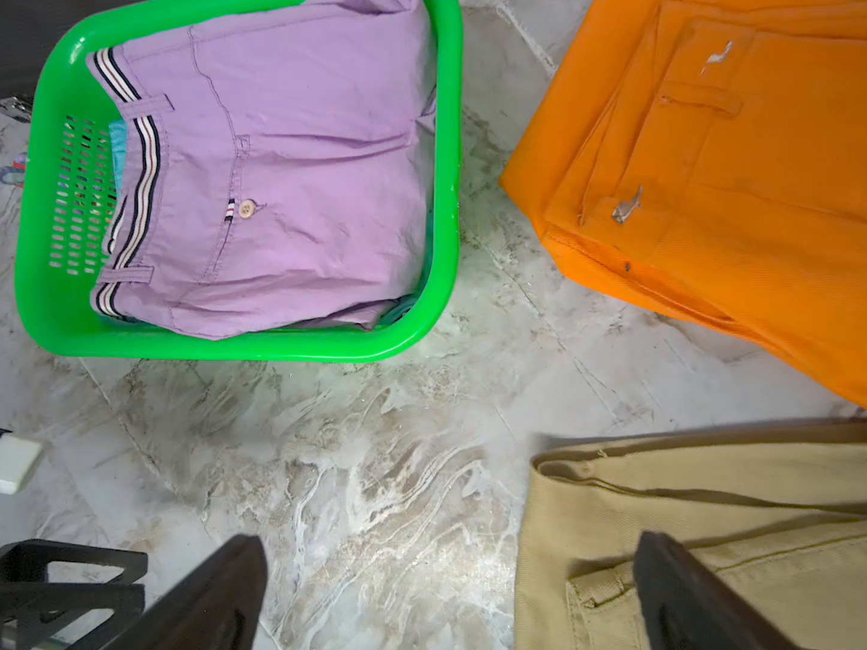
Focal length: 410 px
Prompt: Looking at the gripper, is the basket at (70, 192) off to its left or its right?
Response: Left.

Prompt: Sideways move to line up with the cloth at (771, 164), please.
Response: Right: 21 cm.

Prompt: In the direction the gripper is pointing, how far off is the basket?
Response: 29 cm.

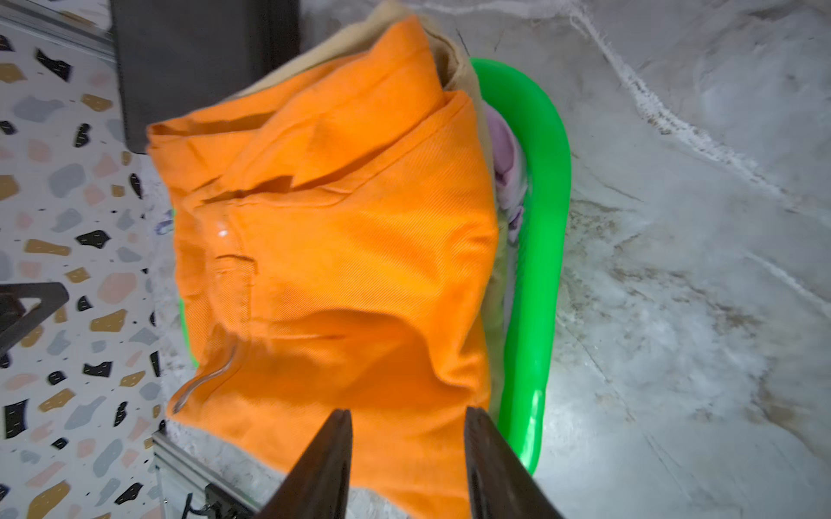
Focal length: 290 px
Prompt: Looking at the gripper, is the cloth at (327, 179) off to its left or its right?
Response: Left.

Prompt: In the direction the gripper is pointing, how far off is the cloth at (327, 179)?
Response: 10 cm.

